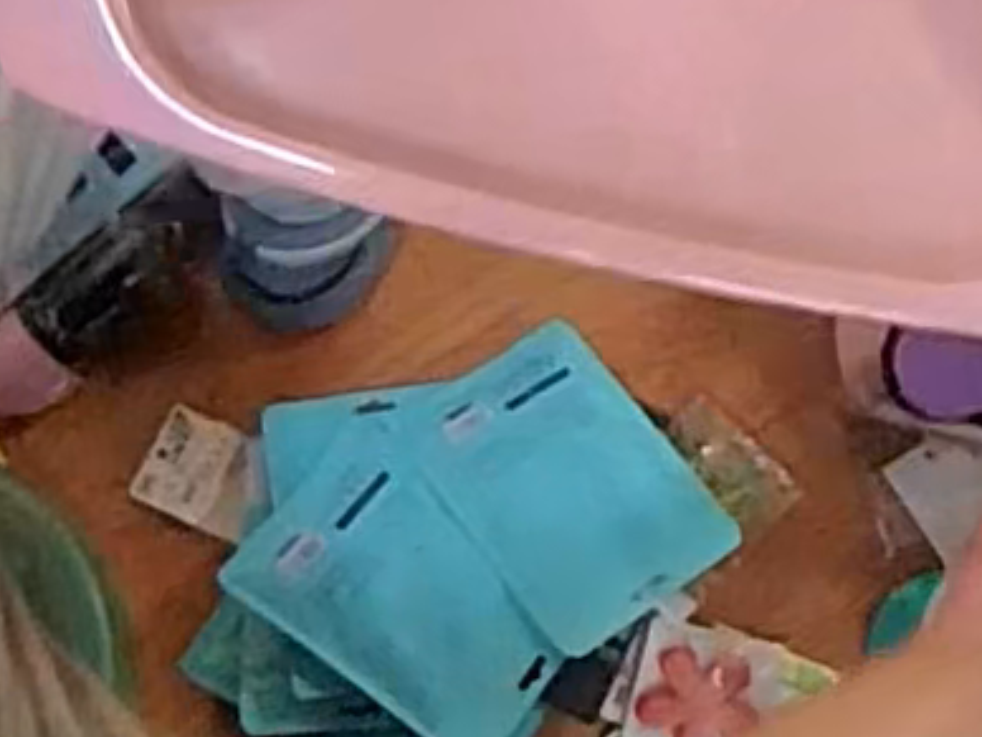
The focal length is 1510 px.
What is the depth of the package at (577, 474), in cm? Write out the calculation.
Opposite edges: (483, 363), (660, 609)
Actual span ≈ 17.9 cm
Span in the image = √((660 − 483)² + (609 − 363)²) = 303 px
Distance from the camera = focal length × actual span / span in the image = 1510 × 17.9 / 303 = 89.2 cm
